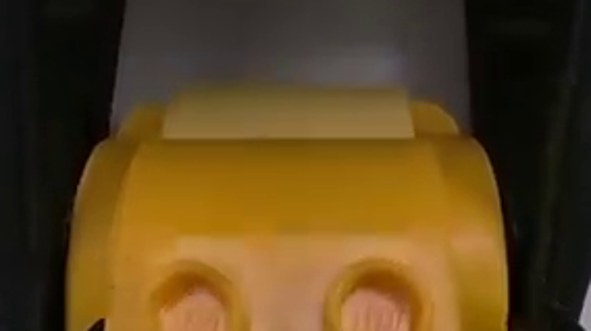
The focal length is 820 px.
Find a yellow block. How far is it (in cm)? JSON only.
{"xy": [290, 250], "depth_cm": 8.1}
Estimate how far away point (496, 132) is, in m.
0.12
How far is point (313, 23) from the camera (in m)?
0.15
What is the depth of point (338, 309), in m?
0.08
